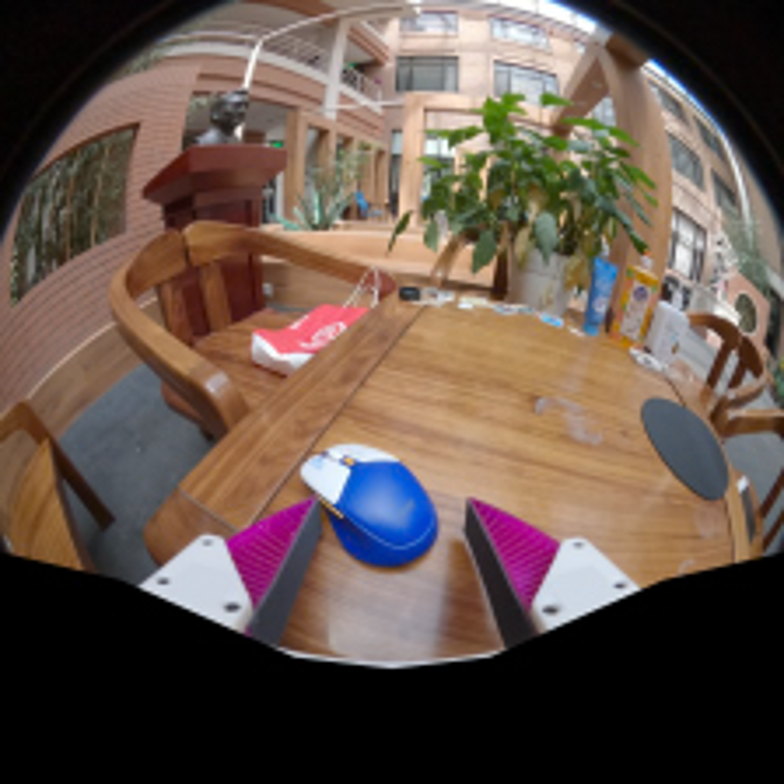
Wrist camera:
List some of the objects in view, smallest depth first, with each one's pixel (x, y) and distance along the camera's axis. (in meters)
- blue computer mouse: [383, 516]; 0.173 m
- wooden chair: [211, 379]; 0.351 m
- blue tube: [603, 274]; 0.464 m
- red shopping bag: [285, 351]; 0.601 m
- green potted plant: [544, 208]; 0.758 m
- red wooden pedestal: [204, 183]; 0.910 m
- wooden chair: [446, 260]; 0.955 m

